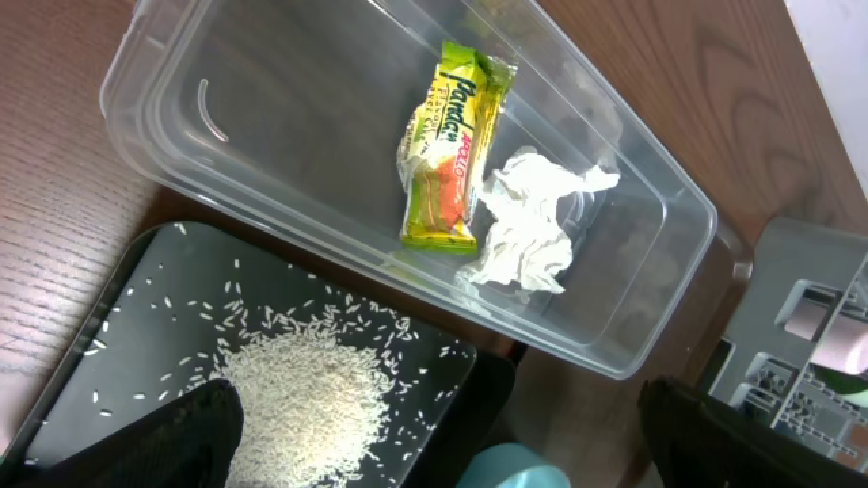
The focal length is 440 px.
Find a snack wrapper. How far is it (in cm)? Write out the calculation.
Position in the image: (455, 149)
Edges: (402, 139), (486, 155)
Size in pixels = √((486 - 402)² + (155 - 139)²) = 86 px
Physical size ≈ 5.1 cm
Depth = focal length × physical size / size in pixels = 440 × 5.1 / 86 = 26.1 cm
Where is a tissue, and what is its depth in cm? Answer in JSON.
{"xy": [535, 237], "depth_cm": 31.1}
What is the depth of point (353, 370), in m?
0.311
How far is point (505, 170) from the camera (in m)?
0.295
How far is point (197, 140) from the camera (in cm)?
22.6
